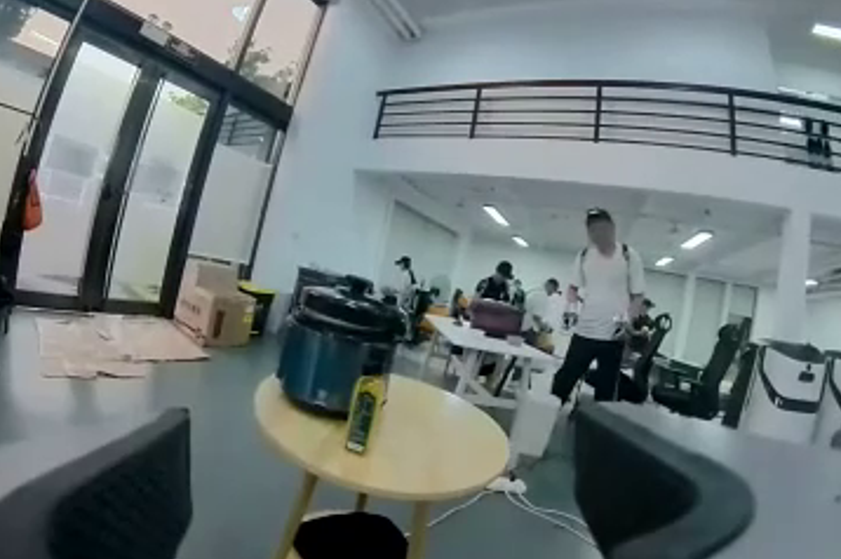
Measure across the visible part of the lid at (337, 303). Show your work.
Physical size: about 21.8 cm
Edges: (302, 295), (403, 318)
Apparent size = sqrt((403 - 302)^2 + (318 - 295)^2) = 104 px
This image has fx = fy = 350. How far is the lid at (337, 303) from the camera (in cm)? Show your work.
Depth = focal length * physical size / apparent size = 350 * 21.8 / 104 = 73.4 cm
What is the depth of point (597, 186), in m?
3.57
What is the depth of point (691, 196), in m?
2.94
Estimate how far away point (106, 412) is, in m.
1.41
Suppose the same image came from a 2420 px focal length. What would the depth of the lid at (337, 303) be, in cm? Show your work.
Depth = focal length * physical size / apparent size = 2420 * 21.8 / 104 = 507.3 cm
